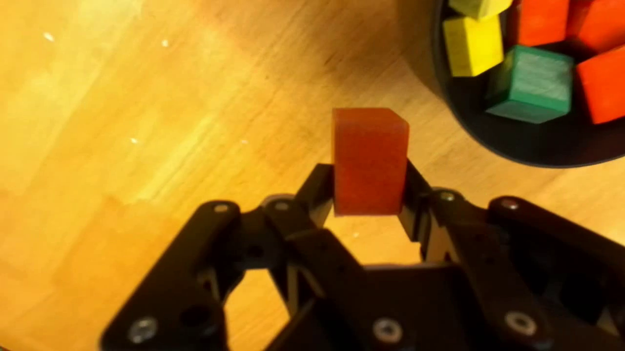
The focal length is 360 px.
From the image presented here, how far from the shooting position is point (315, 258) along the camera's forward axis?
8.7cm

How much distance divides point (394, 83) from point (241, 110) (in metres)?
0.114

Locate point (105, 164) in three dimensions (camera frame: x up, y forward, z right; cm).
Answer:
(1.2, 29.7, -17.2)

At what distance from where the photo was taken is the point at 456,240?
0.313 ft

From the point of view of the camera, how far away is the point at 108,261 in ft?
1.110

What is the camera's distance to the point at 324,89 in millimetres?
260

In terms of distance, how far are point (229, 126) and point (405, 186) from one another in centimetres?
16.9

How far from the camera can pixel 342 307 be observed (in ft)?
0.236

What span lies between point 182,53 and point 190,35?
14 millimetres

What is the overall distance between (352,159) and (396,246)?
0.184 m

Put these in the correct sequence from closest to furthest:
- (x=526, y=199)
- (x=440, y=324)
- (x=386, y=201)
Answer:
(x=440, y=324)
(x=386, y=201)
(x=526, y=199)

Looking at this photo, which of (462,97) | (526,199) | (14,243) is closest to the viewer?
(462,97)

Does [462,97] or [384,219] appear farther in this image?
[384,219]

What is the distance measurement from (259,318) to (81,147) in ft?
0.724

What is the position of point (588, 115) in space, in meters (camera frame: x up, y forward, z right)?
(0.040, 0.228, 0.175)

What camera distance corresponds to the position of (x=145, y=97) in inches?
10.70

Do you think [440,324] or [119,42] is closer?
[440,324]

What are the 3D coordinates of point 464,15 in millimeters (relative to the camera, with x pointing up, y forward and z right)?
(95, 211, 88)

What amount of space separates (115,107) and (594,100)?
0.328m

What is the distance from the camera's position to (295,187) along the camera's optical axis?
29.3 centimetres

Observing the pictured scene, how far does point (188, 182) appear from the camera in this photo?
29.8 cm

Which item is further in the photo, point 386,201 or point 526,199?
point 526,199

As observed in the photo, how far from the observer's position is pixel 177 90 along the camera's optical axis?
0.880 ft
